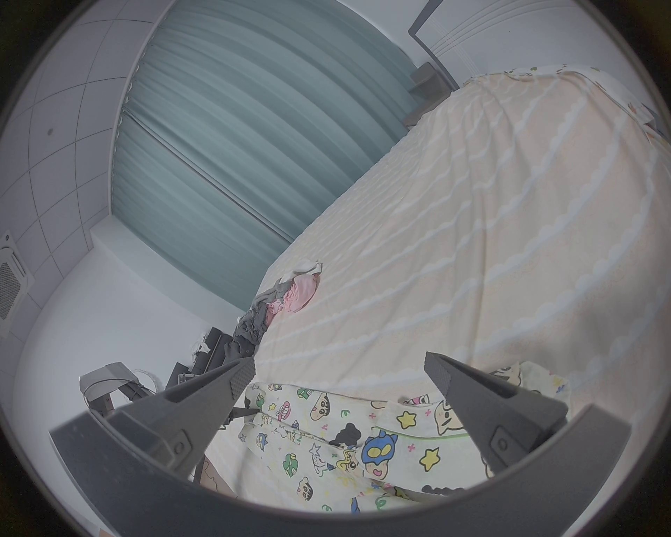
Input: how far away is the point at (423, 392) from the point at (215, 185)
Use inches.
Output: 74.7 in
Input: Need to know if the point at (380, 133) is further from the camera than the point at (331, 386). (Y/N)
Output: Y
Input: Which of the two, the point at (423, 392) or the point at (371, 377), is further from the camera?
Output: the point at (371, 377)
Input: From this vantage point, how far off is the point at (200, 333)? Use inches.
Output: 80.7 in
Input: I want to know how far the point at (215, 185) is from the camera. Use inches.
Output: 53.5 in
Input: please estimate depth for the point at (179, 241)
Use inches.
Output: 70.2 in
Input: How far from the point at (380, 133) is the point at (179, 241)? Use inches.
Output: 95.2 in
